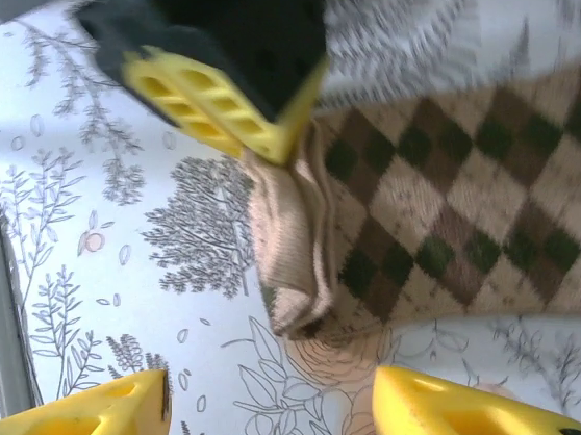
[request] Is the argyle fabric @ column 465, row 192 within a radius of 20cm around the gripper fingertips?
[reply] Yep
